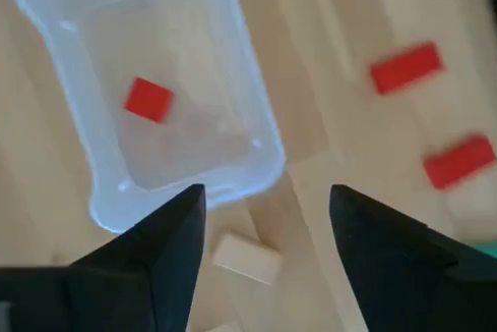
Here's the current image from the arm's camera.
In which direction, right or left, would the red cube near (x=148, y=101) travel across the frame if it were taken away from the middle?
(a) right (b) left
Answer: (b) left
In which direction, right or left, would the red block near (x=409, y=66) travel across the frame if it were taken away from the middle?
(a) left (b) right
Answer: (b) right
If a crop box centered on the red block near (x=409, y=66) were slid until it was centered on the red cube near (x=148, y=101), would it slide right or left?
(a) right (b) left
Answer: (b) left
